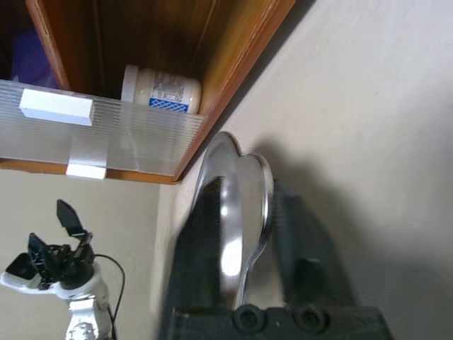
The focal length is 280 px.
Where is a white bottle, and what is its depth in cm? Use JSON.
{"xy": [161, 90], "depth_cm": 34.6}
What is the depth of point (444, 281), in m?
0.087
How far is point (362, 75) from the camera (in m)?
0.129
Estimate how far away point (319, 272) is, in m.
0.072
